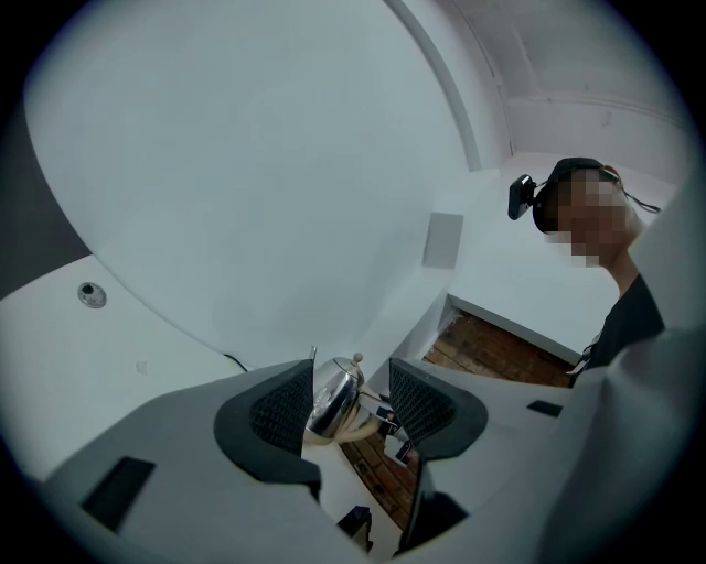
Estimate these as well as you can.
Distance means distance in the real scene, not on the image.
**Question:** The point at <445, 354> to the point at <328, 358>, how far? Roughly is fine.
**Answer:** I get 46cm.

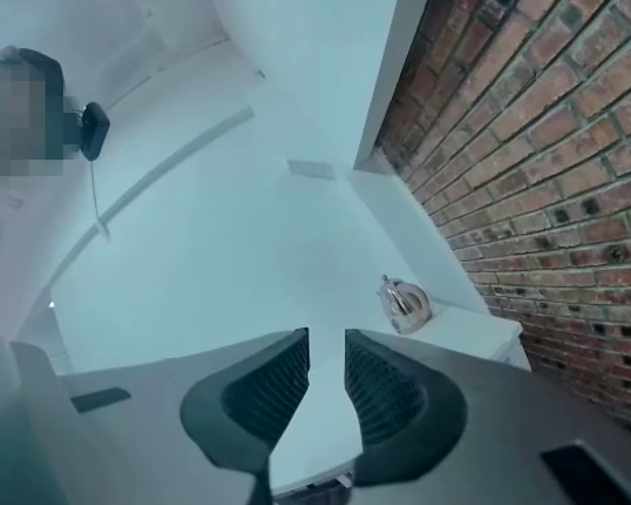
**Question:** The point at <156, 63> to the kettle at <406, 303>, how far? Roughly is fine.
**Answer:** I get 232cm.

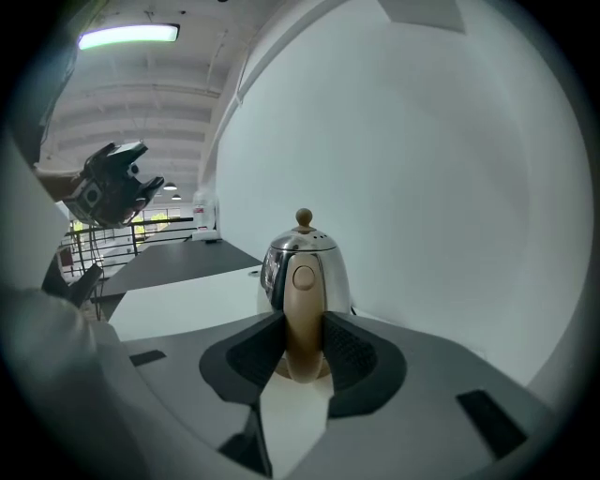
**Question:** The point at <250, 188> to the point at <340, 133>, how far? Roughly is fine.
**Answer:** I get 60cm.

